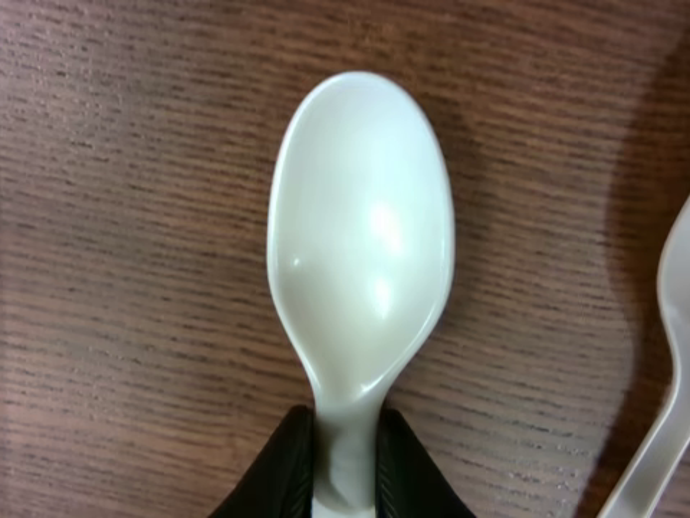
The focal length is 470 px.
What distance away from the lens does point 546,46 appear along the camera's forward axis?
8.0 centimetres

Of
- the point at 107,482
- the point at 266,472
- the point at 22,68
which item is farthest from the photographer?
the point at 107,482

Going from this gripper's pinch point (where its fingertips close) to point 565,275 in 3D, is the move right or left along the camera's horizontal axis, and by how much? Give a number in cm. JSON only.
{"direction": "right", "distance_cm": 4.3}

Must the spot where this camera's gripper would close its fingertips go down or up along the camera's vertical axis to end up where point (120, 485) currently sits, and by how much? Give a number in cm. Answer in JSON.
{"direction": "down", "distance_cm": 1.8}

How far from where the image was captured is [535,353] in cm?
9.3

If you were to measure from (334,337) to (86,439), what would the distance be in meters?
0.064

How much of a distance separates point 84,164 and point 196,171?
0.073 ft

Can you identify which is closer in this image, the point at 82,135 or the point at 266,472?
the point at 266,472

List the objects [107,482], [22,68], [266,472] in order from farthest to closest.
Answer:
[107,482]
[22,68]
[266,472]

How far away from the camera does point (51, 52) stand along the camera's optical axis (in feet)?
0.277

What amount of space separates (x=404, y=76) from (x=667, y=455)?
0.093 metres

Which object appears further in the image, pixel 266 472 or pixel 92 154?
pixel 92 154

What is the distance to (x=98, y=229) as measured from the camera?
0.092m

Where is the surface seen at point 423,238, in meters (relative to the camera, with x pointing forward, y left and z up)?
(0.084, -0.014, 0.004)

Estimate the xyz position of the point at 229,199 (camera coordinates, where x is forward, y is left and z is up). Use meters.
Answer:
(0.089, 0.022, 0.011)

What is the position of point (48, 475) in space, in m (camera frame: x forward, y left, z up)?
(0.108, 0.069, -0.051)

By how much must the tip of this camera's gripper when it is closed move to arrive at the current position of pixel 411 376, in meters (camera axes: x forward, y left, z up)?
(0.001, -0.014, 0.010)

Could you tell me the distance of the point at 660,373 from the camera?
93 mm

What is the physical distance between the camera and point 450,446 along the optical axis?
0.100 meters

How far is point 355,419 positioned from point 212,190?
5.3 cm

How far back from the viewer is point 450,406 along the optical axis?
0.319 feet

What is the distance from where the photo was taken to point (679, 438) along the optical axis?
94 millimetres

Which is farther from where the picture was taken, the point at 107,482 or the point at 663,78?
the point at 107,482

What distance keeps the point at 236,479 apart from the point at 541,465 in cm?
6.7

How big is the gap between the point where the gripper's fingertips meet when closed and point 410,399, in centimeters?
1.5

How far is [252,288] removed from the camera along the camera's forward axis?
9.3 centimetres

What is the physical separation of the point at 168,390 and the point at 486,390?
2.65 inches
